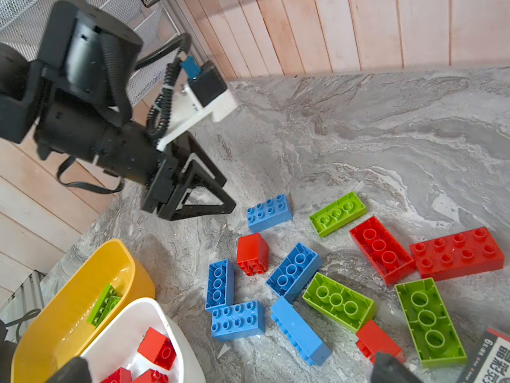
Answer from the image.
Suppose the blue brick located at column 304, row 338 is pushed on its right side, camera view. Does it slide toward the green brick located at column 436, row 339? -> no
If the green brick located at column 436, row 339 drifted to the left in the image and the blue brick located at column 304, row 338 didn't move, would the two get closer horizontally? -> yes
